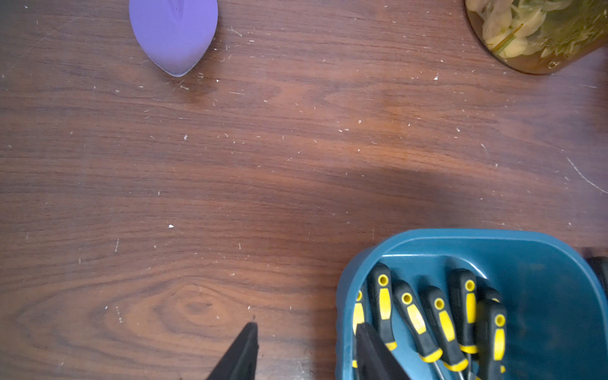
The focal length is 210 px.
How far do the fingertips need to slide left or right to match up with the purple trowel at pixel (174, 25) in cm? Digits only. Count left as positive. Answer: 11.1
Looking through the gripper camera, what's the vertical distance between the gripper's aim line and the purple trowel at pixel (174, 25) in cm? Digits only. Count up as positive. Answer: 13.4
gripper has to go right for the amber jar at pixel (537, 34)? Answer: yes
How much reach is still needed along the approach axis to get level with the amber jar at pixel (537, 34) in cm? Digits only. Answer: 17.6
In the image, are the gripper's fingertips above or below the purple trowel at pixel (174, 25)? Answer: below
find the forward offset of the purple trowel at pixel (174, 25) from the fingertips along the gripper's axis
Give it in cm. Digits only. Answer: 16.6
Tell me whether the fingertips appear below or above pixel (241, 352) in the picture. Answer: above
